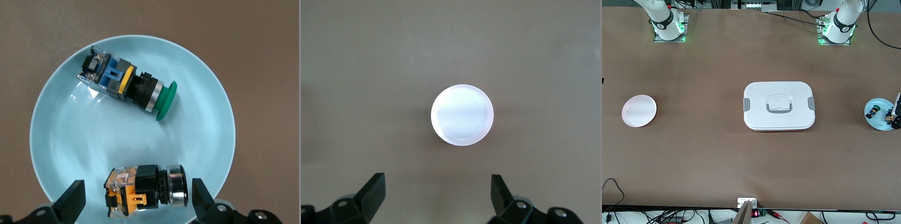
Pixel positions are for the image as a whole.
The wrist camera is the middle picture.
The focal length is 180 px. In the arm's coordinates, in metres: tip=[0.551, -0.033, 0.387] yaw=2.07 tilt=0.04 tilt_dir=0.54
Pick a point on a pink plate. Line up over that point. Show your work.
Pink plate: at (462, 115)
Going straight down, the gripper lands at: (446, 112)
Offset right in the picture ≈ 0.046 m
Offset up in the picture ≈ -0.007 m
Picture right, in the arm's axes = (cos(yaw), sin(yaw)) = (cos(2.07), sin(2.07)) = (-0.479, 0.878)
Picture up, in the arm's axes = (-sin(yaw), cos(yaw)) = (-0.878, -0.479)
Move = offset right × picture right + offset up × picture up = 0.046 × (-0.479, 0.878) + (-0.007) × (-0.878, -0.479) = (-0.016, 0.044) m
New position = tip + move = (0.551, -0.033) + (-0.016, 0.044) = (0.535, 0.011) m
Length of the move = √((-0.016)² + 0.044²) = 0.047 m
Lined up before the move (within 0.02 m)? 0.047 ≥ 0.02, so no
